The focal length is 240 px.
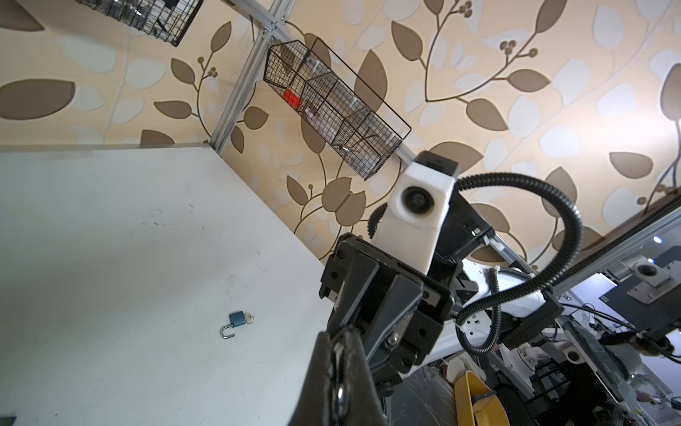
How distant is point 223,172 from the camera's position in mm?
759

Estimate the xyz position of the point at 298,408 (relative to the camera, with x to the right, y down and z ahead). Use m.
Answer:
(-0.011, 0.046, 0.060)

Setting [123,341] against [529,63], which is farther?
[529,63]

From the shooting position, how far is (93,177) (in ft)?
1.577

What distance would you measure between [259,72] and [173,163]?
0.366 meters

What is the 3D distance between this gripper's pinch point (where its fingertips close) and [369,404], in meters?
0.035

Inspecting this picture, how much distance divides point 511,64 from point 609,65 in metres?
0.180

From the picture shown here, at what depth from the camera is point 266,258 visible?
2.074 feet

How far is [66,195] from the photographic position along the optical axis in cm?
42.6

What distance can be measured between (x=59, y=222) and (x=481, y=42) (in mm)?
909

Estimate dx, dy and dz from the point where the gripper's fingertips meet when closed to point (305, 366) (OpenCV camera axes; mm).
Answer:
(-71, 254, 407)

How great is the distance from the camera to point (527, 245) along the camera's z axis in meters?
0.629

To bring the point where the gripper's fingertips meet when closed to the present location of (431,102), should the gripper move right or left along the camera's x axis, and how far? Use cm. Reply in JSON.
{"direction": "right", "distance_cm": 24.1}

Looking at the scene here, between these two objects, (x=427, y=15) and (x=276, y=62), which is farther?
(x=276, y=62)

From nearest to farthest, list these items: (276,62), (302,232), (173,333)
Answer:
(173,333) → (276,62) → (302,232)

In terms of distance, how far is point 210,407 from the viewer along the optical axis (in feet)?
1.182

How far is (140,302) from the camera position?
0.391 metres

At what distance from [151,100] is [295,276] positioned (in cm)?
55.1

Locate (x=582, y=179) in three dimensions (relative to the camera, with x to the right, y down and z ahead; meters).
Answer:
(0.574, -0.073, 0.560)

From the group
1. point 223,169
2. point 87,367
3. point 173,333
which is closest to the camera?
point 87,367

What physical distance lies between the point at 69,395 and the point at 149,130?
1.873 feet

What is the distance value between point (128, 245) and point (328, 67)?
0.612 metres

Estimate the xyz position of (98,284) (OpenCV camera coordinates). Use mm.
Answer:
(-380, 106, 372)

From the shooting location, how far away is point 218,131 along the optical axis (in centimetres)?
82.3

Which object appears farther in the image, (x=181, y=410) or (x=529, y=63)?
(x=529, y=63)

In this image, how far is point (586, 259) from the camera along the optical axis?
0.567 metres

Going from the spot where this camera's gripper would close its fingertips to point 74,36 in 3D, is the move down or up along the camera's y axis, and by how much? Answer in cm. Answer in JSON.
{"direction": "up", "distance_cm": 33.7}
